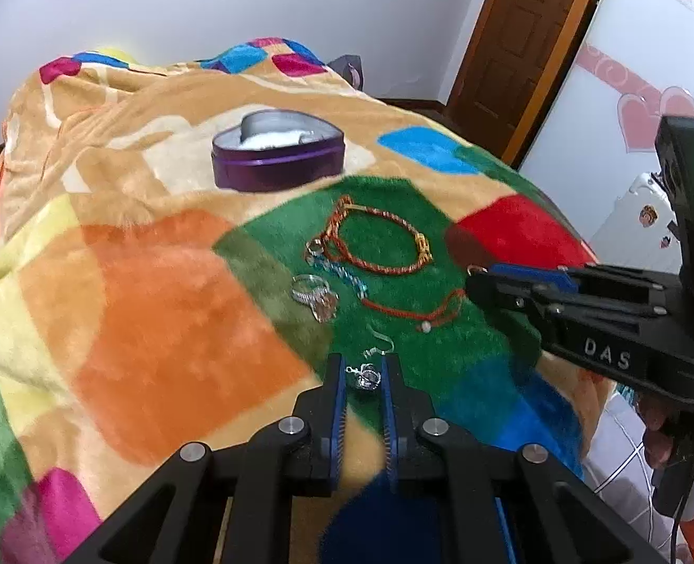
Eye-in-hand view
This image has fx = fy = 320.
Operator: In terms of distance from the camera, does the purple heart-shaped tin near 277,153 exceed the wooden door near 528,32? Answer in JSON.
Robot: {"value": false}
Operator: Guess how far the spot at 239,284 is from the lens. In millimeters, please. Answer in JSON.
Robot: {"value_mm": 152}
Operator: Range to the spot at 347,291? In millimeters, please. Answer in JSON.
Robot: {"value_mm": 169}
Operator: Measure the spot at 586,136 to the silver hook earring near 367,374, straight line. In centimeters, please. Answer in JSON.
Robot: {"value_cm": 119.2}
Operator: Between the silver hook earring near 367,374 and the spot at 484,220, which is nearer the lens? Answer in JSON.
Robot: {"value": "silver hook earring near 367,374"}
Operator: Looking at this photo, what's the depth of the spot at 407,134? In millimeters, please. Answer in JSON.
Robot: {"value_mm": 314}
